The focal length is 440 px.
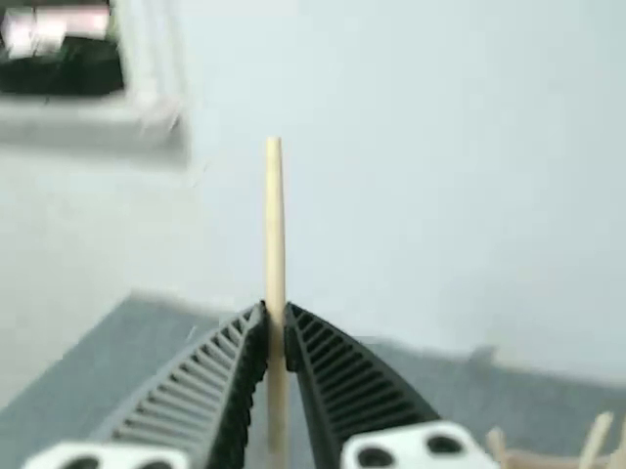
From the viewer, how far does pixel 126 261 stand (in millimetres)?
638

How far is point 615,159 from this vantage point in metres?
0.387

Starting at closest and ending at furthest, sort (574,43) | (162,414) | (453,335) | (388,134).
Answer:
1. (162,414)
2. (574,43)
3. (388,134)
4. (453,335)

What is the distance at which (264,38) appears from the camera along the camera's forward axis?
1.411 ft

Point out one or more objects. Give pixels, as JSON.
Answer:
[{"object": "single chopstick", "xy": [275, 225]}]

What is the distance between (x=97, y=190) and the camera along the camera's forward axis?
0.585 m

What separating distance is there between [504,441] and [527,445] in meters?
0.021

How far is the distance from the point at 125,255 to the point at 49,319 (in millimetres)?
262

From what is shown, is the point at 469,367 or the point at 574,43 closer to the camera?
the point at 574,43

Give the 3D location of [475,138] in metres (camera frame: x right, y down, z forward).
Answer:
(0.154, -0.091, 0.415)

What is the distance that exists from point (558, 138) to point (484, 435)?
0.281 metres

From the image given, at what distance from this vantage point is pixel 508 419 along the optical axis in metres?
0.432

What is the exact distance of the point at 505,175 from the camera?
0.423 metres

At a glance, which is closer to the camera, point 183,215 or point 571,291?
point 571,291

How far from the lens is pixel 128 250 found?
625 millimetres

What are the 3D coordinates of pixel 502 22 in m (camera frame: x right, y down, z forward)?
(0.156, -0.174, 0.363)

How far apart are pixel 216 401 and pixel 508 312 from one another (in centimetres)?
47.7

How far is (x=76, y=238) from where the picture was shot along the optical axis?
25.41 inches
